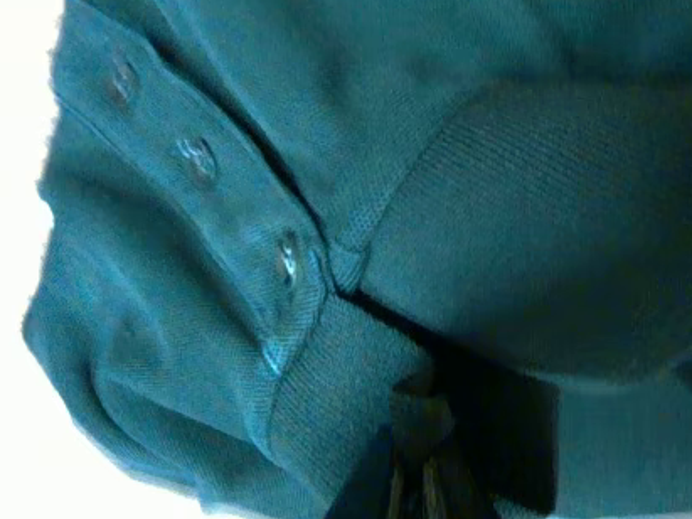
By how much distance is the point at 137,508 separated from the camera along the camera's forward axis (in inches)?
11.56

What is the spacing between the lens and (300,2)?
12.9 cm

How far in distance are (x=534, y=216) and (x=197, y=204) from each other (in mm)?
79

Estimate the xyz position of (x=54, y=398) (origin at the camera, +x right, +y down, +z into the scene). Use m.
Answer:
(-0.146, 0.070, 0.294)

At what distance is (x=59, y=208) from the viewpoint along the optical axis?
0.540 feet

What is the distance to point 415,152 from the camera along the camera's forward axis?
10.4 centimetres

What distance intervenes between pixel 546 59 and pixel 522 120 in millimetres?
44

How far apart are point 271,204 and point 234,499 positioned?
0.078 meters

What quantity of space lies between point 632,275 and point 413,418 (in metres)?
0.047

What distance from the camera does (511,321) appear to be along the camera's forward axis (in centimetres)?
9.7

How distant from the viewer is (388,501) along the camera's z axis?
2.59 inches

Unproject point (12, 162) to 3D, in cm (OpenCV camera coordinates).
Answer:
(-14.5, -4.3, 25.7)

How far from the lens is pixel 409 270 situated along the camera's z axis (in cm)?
10.3

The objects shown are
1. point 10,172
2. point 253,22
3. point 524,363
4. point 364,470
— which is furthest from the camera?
point 10,172

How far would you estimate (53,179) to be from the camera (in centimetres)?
16.8

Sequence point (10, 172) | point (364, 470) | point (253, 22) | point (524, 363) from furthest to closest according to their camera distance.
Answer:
point (10, 172) > point (253, 22) > point (524, 363) > point (364, 470)

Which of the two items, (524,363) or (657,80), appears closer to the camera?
(524,363)

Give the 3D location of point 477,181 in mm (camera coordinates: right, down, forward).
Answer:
(25, -15, 100)

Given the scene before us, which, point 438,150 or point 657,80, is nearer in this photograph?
point 438,150

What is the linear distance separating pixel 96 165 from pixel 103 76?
2.4cm

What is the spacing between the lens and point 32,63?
0.773 feet

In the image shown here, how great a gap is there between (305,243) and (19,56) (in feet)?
0.633

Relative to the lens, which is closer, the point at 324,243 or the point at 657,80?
the point at 324,243
